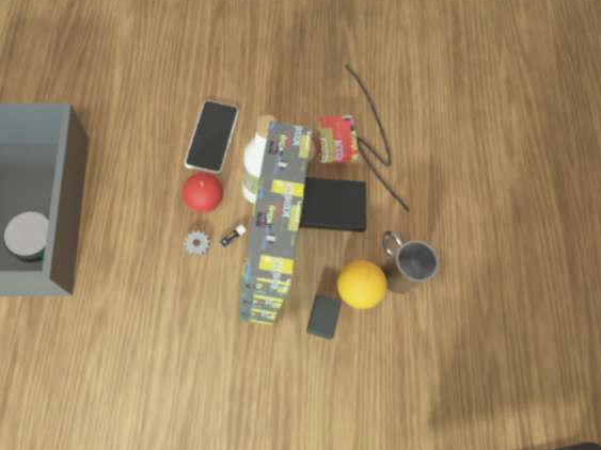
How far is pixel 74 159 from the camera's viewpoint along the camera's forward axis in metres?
0.848

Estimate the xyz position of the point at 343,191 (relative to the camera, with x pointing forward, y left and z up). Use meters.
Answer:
(0.943, -0.076, 0.060)

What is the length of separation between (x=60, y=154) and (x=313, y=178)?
1.422 ft

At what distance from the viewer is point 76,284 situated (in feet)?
2.785

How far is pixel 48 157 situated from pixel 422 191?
0.694 metres

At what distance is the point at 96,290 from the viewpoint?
85.0cm

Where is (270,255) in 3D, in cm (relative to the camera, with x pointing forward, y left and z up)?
(59.6, 3.4, -3.5)

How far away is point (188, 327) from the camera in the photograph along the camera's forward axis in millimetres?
850

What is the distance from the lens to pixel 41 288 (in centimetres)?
78.3

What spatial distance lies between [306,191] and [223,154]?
0.561 feet

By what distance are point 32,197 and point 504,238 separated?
85.0cm

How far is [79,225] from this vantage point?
880mm

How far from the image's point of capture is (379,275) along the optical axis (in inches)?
33.54

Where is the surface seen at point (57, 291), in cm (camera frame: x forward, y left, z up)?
(80.8, 39.2, -10.8)

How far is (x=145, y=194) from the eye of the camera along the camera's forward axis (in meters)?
0.918

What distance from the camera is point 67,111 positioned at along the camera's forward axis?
82.3cm

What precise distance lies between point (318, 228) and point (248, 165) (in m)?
0.193
